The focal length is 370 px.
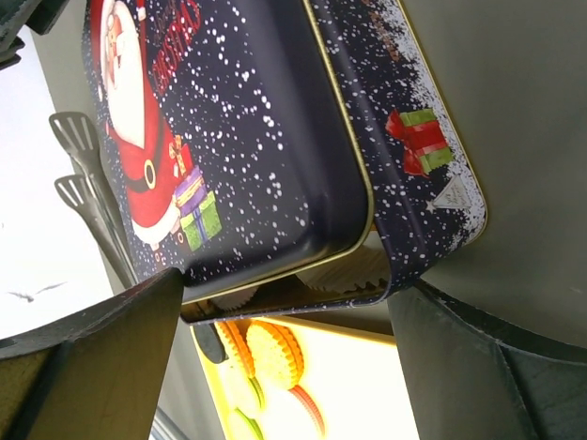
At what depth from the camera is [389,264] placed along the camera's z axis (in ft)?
0.333

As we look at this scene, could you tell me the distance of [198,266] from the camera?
136 mm

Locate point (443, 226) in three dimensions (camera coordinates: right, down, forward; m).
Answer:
(0.041, 0.002, 0.099)

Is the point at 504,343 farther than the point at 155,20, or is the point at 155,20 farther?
the point at 155,20

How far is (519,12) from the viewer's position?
0.098 meters

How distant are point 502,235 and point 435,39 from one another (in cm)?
6.6

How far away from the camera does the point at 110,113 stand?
18.4 centimetres

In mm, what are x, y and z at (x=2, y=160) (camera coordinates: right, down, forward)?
(-460, -94, 575)

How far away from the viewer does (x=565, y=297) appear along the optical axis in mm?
108

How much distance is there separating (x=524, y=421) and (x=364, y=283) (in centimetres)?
5.3

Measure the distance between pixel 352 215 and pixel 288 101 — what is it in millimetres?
32

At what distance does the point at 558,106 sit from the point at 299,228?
7.7 cm

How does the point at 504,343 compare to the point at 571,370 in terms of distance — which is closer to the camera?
the point at 571,370

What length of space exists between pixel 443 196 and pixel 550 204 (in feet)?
0.106

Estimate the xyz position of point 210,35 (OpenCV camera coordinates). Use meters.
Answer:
(-0.024, -0.053, 0.105)

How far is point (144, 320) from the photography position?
4.24 inches

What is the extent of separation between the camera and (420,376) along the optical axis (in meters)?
0.109

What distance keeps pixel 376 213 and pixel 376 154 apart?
0.051 ft

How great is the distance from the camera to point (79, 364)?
0.244 feet

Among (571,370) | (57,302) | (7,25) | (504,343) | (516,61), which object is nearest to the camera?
(571,370)

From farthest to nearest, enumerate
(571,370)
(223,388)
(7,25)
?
(223,388) > (7,25) > (571,370)

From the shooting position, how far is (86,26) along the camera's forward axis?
188 mm

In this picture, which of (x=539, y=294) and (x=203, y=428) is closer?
(x=539, y=294)
